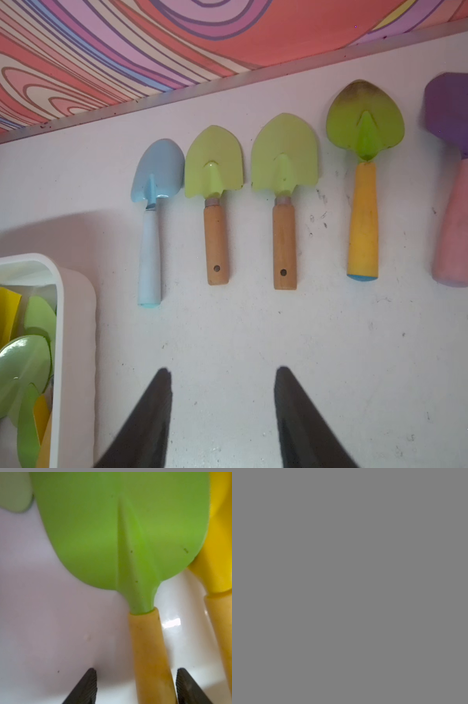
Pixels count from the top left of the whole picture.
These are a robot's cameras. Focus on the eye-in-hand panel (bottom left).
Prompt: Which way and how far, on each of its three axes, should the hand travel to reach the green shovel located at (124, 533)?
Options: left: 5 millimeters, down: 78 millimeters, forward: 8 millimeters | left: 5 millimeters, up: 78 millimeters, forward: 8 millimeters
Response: left: 5 millimeters, up: 78 millimeters, forward: 8 millimeters

